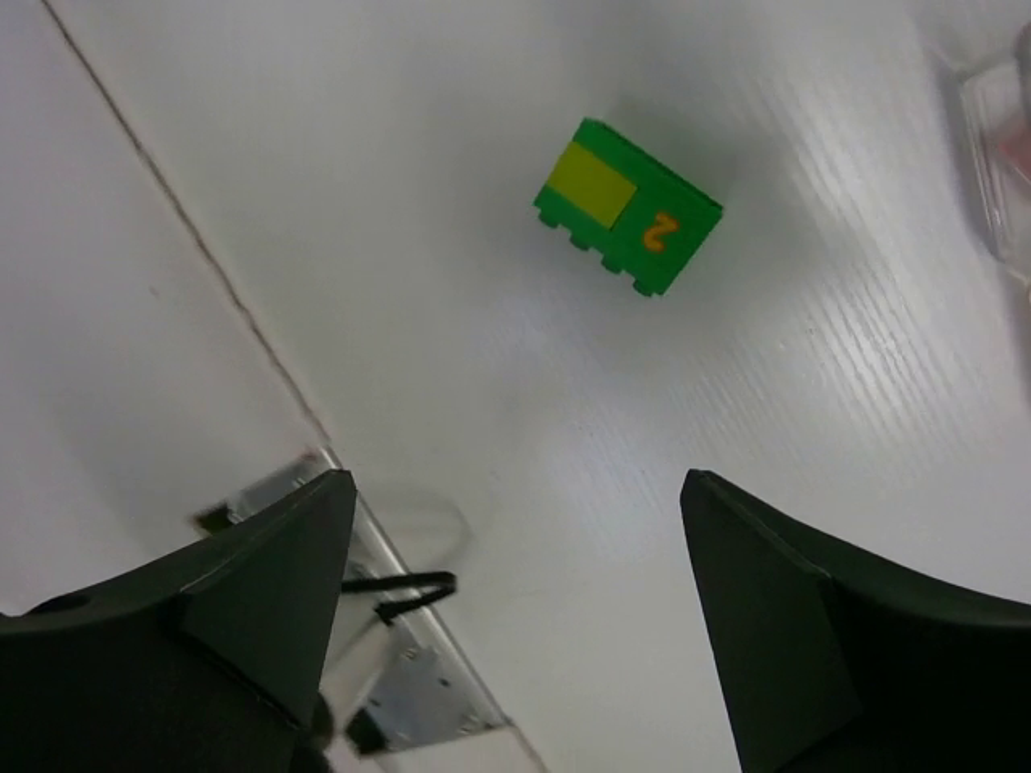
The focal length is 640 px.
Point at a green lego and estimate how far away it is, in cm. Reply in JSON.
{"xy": [629, 208], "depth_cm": 24.1}
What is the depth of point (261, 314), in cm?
34.6
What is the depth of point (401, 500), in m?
0.358
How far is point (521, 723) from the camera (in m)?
0.388
